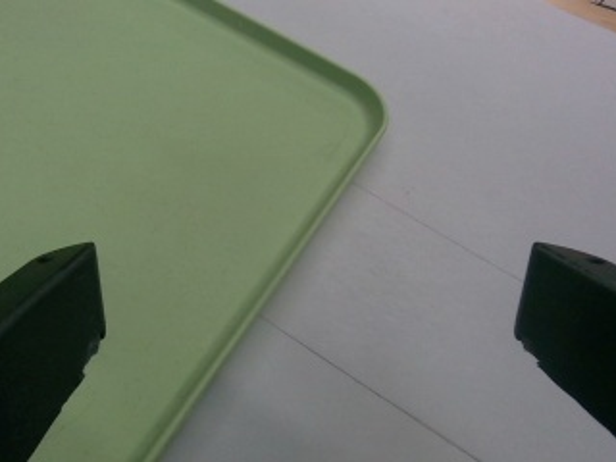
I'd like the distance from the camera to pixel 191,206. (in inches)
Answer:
8.2
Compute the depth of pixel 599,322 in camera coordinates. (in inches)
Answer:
3.1
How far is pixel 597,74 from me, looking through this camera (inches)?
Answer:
13.2
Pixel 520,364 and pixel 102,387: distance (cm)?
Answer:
19.2
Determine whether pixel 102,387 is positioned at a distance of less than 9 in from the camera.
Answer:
yes
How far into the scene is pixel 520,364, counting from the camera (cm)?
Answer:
21.3
